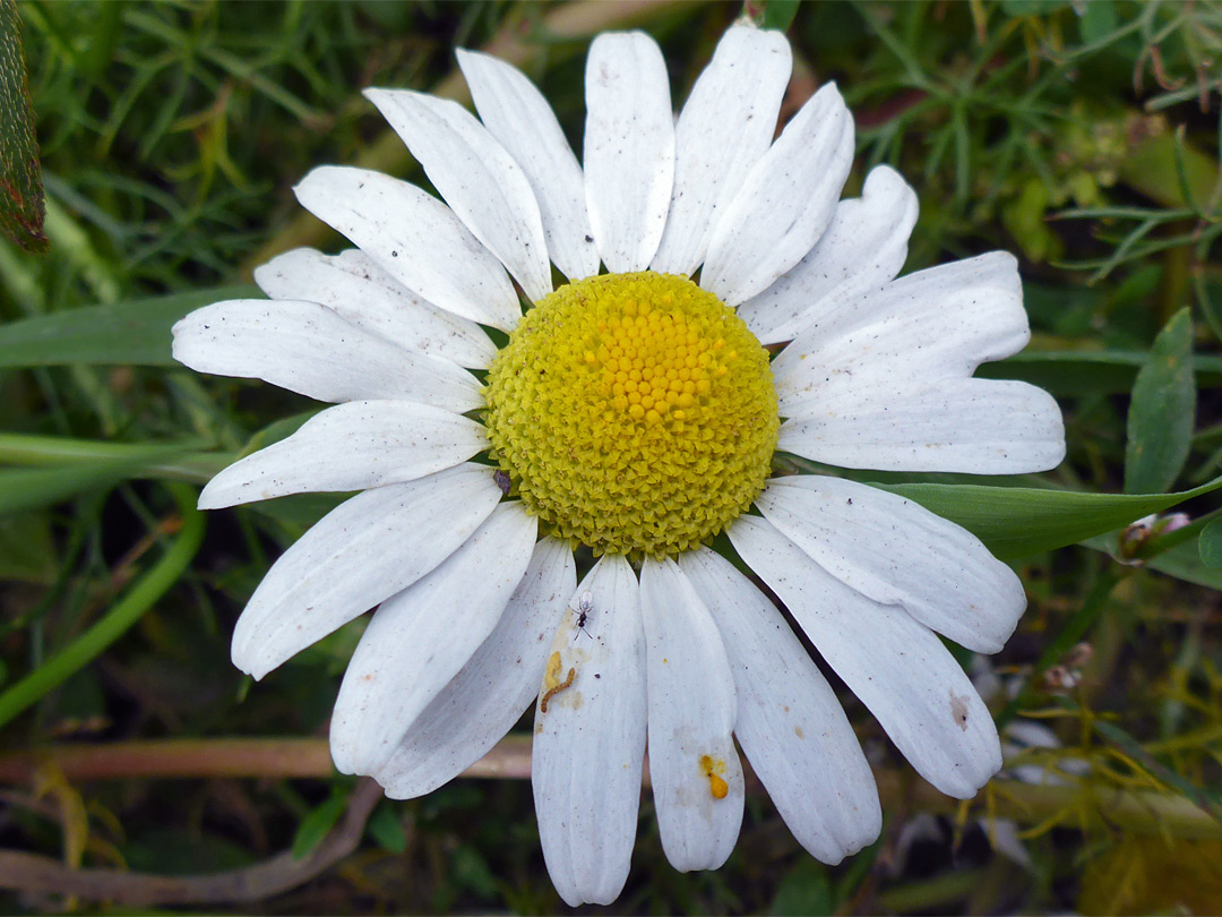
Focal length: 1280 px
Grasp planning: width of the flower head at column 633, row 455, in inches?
approx. 1.5 in
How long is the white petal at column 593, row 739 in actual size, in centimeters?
approx. 1.5 cm
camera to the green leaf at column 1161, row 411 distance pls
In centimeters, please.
approx. 6.7 cm
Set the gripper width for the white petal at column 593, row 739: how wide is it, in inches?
approx. 0.2 in
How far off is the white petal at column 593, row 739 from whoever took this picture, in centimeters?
approx. 5.6 cm
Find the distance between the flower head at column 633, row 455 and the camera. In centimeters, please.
approx. 5.7 cm
